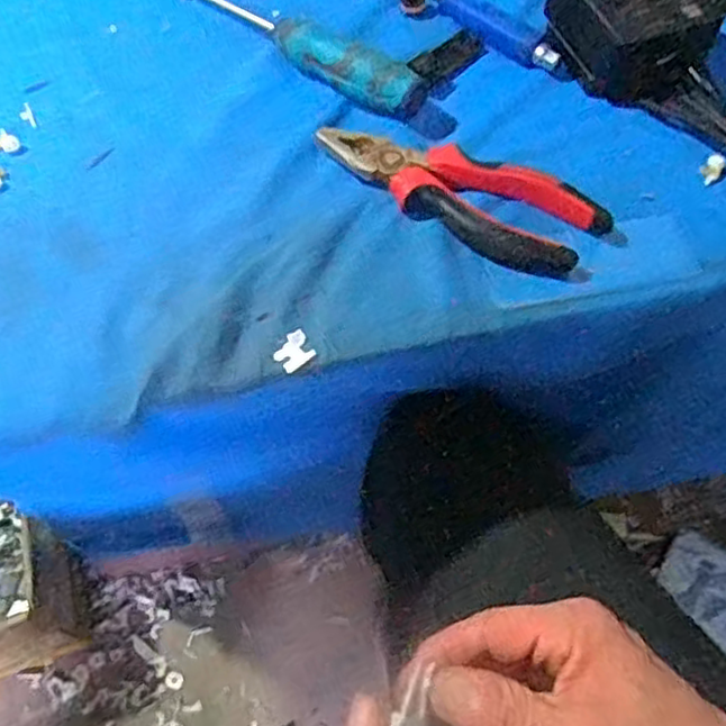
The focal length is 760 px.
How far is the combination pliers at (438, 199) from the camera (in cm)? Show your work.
Edges: (316, 139), (625, 241)
Actual size across the view: about 18.1 cm
Size in pixels = sqrt((625 - 316)^2 + (241 - 139)^2) = 325 px
Distance = focal length * actual size / size in pixels = 760 * 18.1 / 325 = 42.3 cm
